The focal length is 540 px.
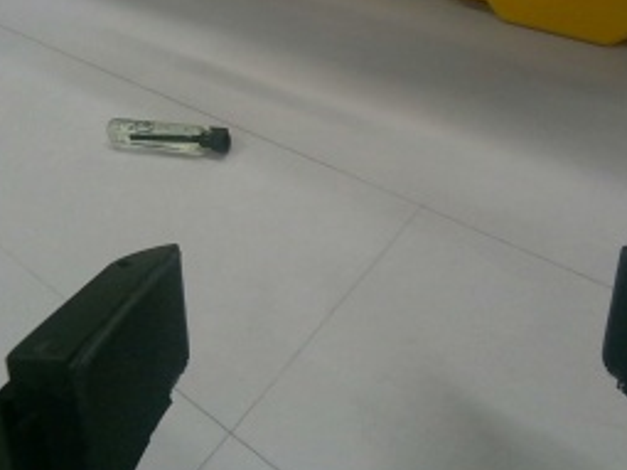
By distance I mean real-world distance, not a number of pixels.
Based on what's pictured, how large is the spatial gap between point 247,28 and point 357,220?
0.145 metres

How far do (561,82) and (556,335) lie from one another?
4.60 inches

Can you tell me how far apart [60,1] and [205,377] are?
0.911 ft

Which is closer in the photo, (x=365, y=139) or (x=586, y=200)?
(x=586, y=200)

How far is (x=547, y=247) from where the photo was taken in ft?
0.530

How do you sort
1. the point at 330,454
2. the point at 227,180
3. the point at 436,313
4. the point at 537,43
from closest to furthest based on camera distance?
the point at 330,454
the point at 436,313
the point at 227,180
the point at 537,43

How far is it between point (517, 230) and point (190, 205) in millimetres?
114

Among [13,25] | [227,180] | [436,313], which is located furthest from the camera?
[13,25]

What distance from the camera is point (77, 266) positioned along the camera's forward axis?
186 mm

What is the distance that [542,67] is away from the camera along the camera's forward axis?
0.218 m

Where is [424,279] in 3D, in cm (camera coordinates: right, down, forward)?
(3.4, 1.4, 16.1)

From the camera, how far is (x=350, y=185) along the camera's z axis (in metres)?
0.191

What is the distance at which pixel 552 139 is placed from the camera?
191mm

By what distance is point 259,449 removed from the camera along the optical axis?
136 millimetres

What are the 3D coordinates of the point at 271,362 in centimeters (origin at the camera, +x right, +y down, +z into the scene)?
(-1.2, 3.6, 15.1)

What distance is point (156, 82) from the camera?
0.832ft

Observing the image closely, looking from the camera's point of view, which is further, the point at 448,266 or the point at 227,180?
the point at 227,180

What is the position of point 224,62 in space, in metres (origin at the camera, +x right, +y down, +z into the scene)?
(-0.041, -0.081, 0.257)

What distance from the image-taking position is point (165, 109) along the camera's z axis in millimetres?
239

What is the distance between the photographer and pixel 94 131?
236 millimetres

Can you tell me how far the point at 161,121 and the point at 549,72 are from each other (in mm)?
164

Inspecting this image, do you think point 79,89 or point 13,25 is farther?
point 13,25

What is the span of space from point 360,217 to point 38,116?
0.164m
